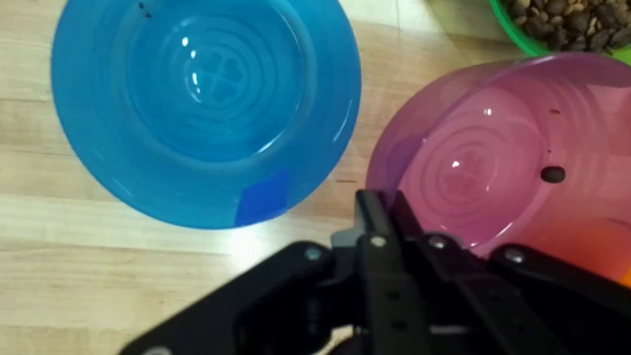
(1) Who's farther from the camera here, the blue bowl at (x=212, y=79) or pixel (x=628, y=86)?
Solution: the blue bowl at (x=212, y=79)
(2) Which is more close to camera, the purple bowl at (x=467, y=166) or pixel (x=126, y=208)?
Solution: the purple bowl at (x=467, y=166)
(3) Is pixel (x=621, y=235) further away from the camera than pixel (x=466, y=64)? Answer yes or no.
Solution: no
